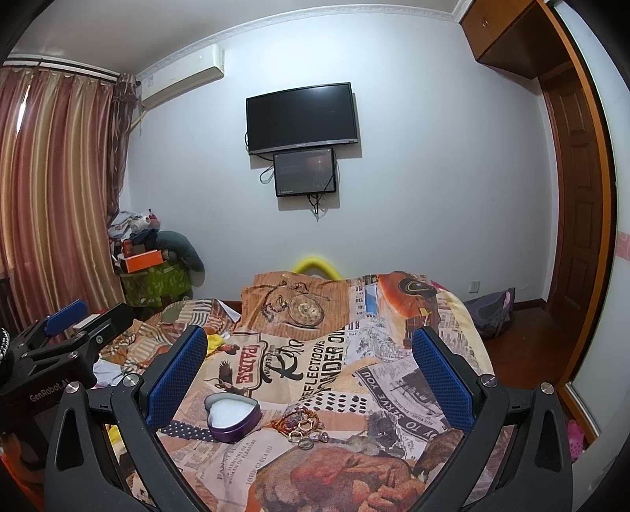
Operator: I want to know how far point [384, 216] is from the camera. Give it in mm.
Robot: approximately 1542 millimetres
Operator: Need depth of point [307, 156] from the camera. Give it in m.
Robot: approximately 1.459 metres
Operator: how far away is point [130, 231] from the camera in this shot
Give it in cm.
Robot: approximately 156.4 centimetres
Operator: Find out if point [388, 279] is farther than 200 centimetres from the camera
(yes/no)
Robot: no
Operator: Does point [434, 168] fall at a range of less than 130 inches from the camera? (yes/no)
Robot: yes
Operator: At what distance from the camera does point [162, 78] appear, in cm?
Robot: approximately 138.0 centimetres
